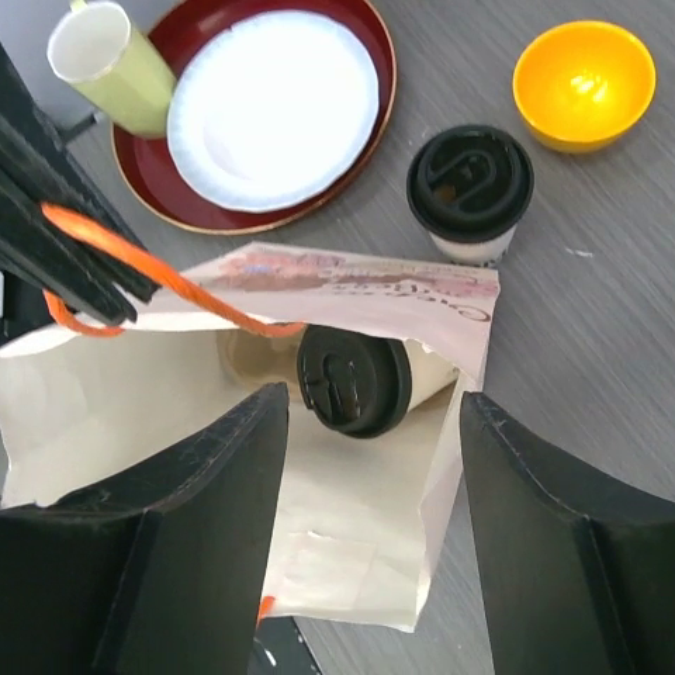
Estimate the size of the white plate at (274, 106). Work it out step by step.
Actual size ≈ 20.8 cm
Opposite edges: (187, 182), (358, 39)
Size in the image = √((358 − 187)² + (182 − 39)²) = 223 px
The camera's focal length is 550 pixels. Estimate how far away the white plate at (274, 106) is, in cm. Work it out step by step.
Distance = focal length × actual size ÷ size in the image = 550 × 20.8 ÷ 223 = 51.3 cm
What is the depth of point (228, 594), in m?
0.09
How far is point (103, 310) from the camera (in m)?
0.12
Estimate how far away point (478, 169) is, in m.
0.38
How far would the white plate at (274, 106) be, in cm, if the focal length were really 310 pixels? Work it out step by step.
Distance = focal length × actual size ÷ size in the image = 310 × 20.8 ÷ 223 = 28.9 cm
